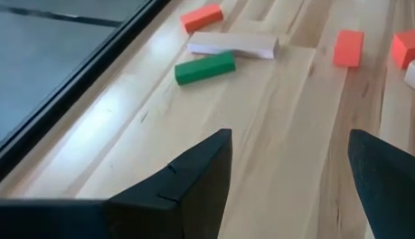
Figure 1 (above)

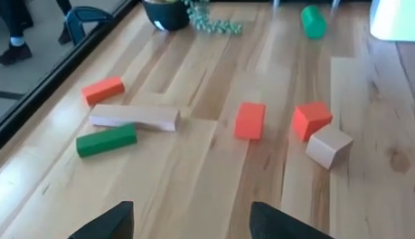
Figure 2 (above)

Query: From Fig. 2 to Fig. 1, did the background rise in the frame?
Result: yes
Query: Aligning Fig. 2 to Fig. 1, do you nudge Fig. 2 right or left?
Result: right
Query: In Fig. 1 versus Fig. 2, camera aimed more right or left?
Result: left
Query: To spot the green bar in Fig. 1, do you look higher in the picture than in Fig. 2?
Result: yes
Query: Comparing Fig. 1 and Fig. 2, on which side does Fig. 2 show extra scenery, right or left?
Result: right
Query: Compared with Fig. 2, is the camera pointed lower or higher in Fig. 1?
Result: lower
